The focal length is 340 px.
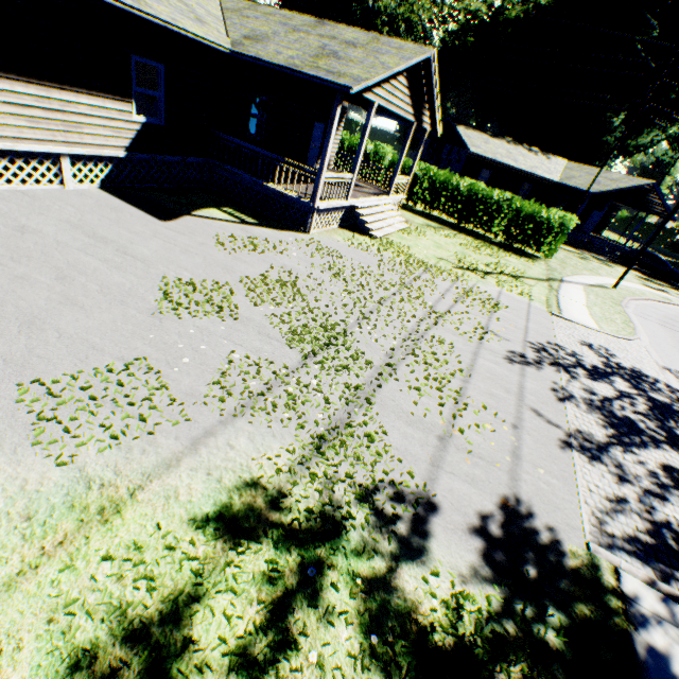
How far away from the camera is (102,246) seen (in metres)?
7.48

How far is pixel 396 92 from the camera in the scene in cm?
1290

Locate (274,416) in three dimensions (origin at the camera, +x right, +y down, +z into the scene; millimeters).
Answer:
(-940, 1108, 4891)

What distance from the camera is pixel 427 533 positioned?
13.4ft

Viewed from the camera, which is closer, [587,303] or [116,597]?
[116,597]

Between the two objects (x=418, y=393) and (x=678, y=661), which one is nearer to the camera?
(x=678, y=661)

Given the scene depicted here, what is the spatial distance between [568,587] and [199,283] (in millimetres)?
7803

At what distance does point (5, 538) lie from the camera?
294cm

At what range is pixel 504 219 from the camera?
21.1 metres

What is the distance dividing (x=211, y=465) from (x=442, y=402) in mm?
4123

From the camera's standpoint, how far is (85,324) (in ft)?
17.6

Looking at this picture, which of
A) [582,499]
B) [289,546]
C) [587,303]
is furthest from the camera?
[587,303]

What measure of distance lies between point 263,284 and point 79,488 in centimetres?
552

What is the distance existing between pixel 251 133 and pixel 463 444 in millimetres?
24347

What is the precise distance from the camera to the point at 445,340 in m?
8.31

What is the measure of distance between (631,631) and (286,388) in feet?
16.4

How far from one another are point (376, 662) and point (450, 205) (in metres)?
23.6

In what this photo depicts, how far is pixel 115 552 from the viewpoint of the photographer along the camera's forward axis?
3.08m

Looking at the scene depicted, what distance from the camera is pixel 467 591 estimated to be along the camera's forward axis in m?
3.65

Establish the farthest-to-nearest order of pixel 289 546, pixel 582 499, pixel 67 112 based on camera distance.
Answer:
1. pixel 67 112
2. pixel 582 499
3. pixel 289 546

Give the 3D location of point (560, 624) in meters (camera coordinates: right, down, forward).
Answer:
(2.35, 3.03, 3.61)

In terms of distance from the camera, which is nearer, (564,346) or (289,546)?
(289,546)

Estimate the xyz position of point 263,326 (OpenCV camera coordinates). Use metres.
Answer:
(-1.50, -0.26, 6.70)
